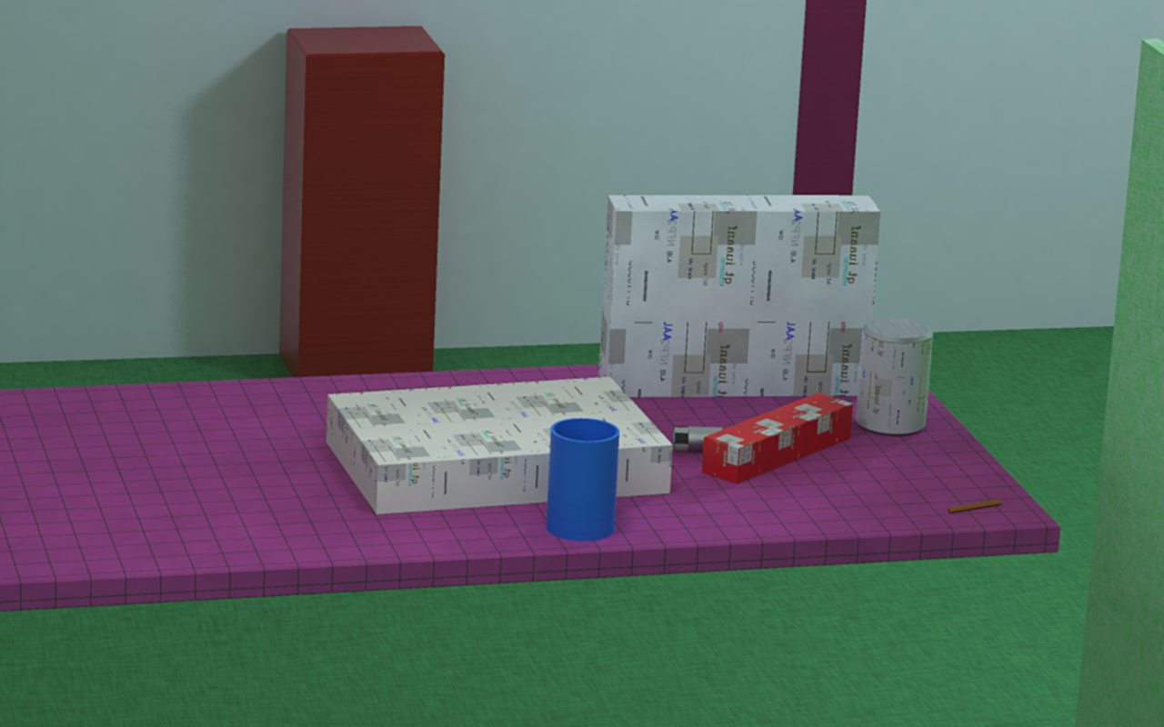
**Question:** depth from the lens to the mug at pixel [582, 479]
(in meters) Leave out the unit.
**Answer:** 3.91

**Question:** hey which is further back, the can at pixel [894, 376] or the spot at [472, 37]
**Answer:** spot at [472, 37]

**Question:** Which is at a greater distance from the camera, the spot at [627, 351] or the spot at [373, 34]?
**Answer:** spot at [373, 34]

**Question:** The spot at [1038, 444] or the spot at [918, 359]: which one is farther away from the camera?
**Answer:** spot at [1038, 444]

